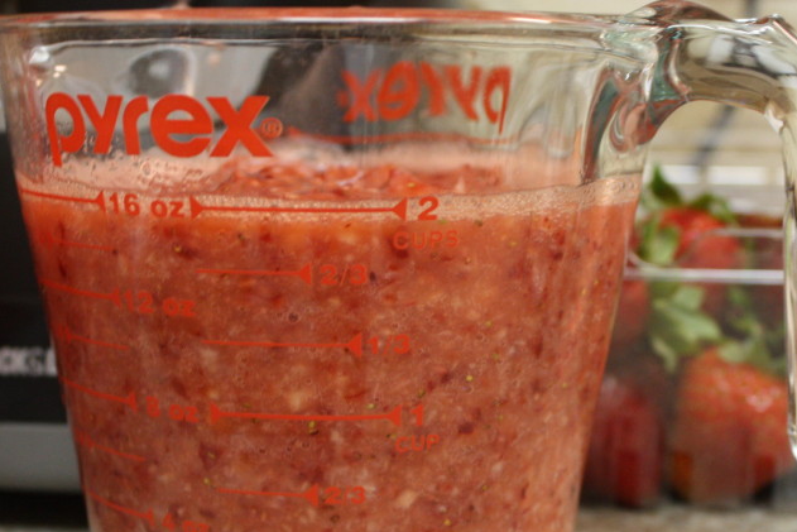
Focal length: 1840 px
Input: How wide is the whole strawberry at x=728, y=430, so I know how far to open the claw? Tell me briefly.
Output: Just about 0.035m.
